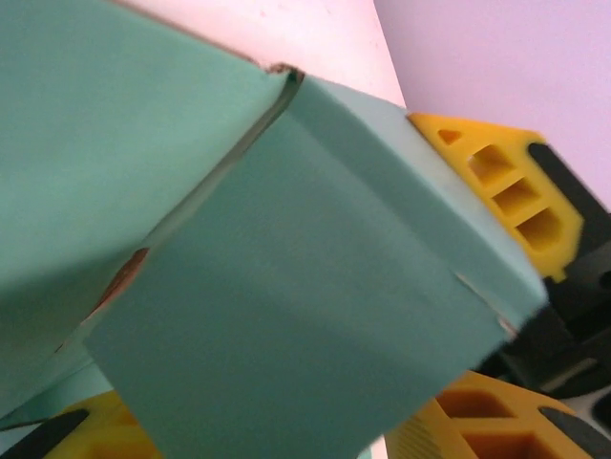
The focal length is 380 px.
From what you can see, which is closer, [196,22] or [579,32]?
[196,22]

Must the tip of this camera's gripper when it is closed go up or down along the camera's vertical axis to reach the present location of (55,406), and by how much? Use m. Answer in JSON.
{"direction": "down", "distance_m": 0.020}

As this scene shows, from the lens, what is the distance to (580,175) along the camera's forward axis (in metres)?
0.54

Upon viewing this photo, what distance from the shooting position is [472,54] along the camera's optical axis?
0.55 metres

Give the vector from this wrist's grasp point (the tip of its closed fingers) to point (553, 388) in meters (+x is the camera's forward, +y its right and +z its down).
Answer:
(0.005, 0.065, 0.008)

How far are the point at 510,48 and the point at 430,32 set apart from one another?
4.56 inches

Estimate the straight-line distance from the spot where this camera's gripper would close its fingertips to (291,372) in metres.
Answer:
0.05

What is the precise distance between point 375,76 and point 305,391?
1.544 ft

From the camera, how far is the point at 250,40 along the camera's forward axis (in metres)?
0.24

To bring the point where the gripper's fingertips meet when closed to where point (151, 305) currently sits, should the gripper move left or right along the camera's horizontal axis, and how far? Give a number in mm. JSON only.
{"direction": "left", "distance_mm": 22}

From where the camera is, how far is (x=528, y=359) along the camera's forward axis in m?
0.10

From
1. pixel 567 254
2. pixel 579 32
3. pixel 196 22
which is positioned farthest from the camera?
pixel 579 32

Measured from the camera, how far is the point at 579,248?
3.51 inches

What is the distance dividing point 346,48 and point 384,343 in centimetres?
40.2

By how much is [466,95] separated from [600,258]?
21.88 inches

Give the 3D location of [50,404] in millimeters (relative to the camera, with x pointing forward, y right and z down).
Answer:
(112, -76, 53)

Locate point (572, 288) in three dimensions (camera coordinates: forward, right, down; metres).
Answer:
(0.090, 0.066, 0.014)

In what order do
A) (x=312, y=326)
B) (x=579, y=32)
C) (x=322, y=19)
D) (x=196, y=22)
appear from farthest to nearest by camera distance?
(x=579, y=32) → (x=322, y=19) → (x=196, y=22) → (x=312, y=326)

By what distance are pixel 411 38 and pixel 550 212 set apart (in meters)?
0.57

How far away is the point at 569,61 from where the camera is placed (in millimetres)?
505

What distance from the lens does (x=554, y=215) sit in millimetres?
91

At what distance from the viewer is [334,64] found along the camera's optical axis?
35.6 centimetres

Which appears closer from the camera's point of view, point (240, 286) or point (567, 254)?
point (240, 286)

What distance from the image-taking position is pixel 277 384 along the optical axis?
0.160ft

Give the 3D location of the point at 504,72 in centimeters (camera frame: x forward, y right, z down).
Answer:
(54.0, 29.4, -22.8)

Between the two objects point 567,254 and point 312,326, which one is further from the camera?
point 567,254

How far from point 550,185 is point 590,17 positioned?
1.851 feet
